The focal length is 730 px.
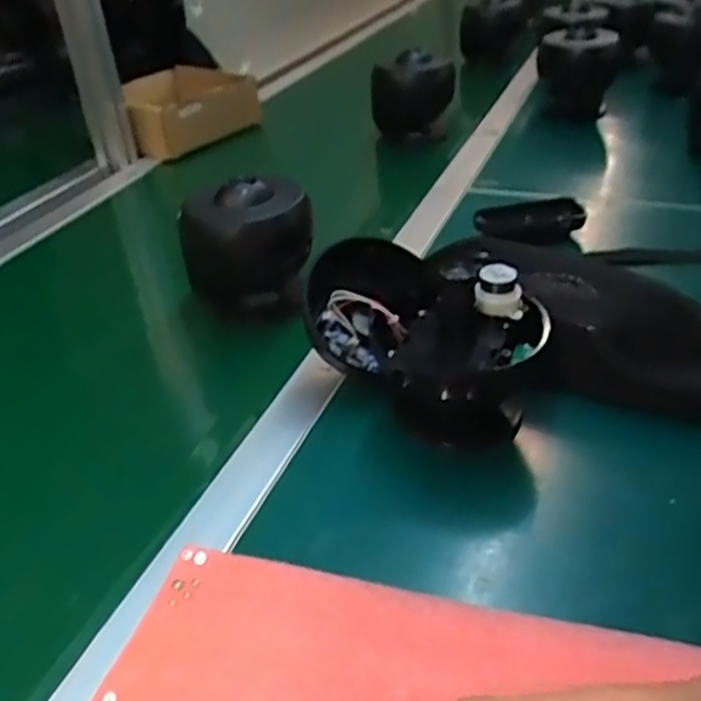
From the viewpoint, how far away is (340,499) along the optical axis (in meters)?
0.450

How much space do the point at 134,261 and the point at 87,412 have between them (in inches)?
20.49

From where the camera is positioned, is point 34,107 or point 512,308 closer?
point 512,308

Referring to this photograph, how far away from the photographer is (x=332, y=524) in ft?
1.440

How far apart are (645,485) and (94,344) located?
1241 mm

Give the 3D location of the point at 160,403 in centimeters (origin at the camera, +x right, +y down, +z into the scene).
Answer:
(-39.2, 10.9, 149.4)

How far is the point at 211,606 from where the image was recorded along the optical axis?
0.381 meters

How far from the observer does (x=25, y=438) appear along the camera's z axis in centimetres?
149.5

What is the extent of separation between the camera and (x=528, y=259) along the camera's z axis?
0.560 m

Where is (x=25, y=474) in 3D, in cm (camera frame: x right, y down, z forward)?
(-67.0, 25.6, 149.6)

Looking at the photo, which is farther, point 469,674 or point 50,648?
point 50,648

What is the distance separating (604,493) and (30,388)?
130.9cm

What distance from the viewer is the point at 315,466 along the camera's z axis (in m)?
0.464

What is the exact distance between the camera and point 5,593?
1.476 metres

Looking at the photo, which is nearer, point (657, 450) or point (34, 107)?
point (657, 450)

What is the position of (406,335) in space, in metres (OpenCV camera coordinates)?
(0.038, -0.010, 0.490)

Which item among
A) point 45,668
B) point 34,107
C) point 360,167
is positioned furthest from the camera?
point 34,107

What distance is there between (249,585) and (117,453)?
121.4cm

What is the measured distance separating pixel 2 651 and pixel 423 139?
1.282 meters

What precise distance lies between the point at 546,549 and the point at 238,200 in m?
0.376

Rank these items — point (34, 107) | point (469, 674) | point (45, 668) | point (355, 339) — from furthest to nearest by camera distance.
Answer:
1. point (34, 107)
2. point (45, 668)
3. point (355, 339)
4. point (469, 674)

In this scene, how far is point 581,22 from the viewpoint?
42.41 inches

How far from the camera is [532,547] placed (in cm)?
41.3
